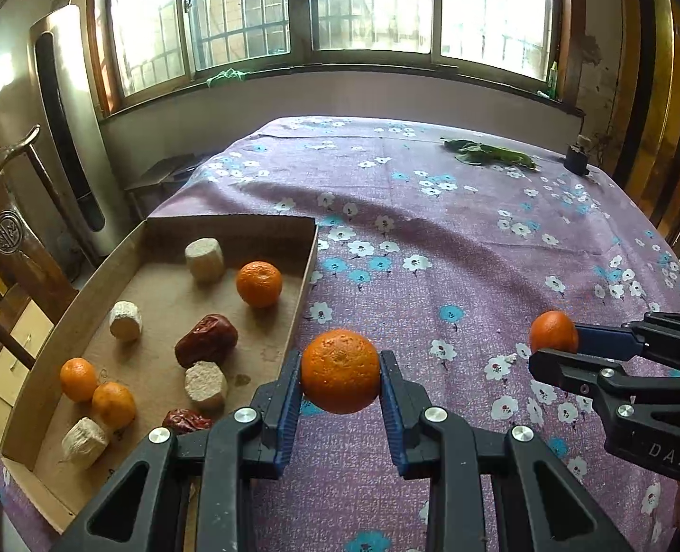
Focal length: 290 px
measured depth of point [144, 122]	49.0 inches
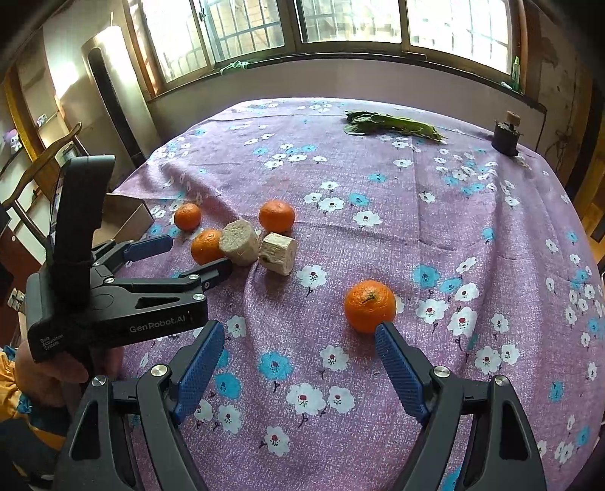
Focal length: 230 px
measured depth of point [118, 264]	6.3 inches
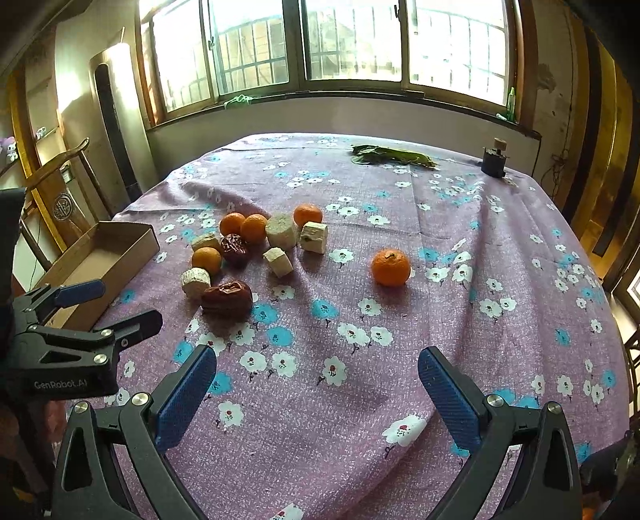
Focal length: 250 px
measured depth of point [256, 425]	5.6 inches
